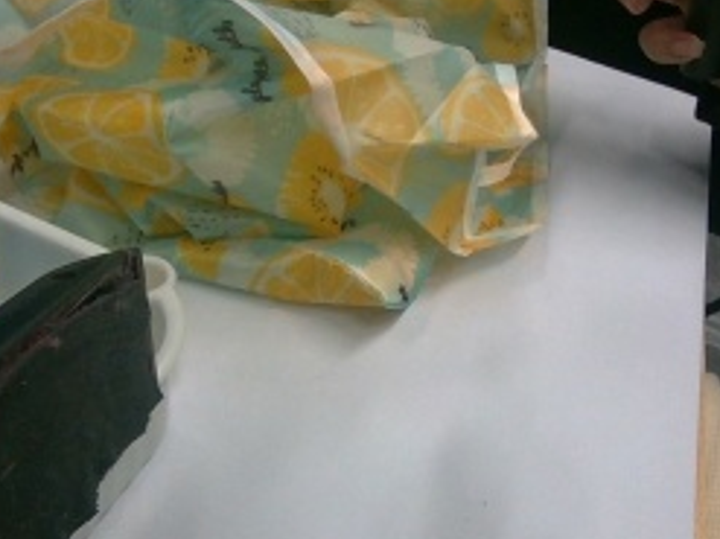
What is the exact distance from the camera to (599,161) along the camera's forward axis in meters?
0.337

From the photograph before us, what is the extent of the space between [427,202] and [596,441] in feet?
0.307

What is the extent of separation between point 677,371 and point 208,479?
16.7 cm

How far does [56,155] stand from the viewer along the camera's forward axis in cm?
20.4

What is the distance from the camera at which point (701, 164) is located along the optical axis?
0.352 meters

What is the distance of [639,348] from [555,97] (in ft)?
0.700

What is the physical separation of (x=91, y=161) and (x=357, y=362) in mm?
104

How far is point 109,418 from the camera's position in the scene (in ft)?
0.247

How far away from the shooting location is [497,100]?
0.203 metres

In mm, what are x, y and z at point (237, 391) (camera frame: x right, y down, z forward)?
(-36, 37, 192)

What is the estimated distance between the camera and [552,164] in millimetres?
326

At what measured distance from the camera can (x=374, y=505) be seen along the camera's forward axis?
17.1 cm

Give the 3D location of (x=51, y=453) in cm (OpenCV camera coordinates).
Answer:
(-3.1, 1.9, 6.6)

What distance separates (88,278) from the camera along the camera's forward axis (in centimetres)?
7.3

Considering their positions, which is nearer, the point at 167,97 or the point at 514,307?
the point at 167,97

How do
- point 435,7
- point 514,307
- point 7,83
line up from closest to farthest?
1. point 7,83
2. point 514,307
3. point 435,7

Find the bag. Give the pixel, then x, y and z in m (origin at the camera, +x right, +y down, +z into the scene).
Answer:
(260, 112), at (-0.028, -0.045, 0.180)

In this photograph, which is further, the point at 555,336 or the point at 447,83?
the point at 555,336
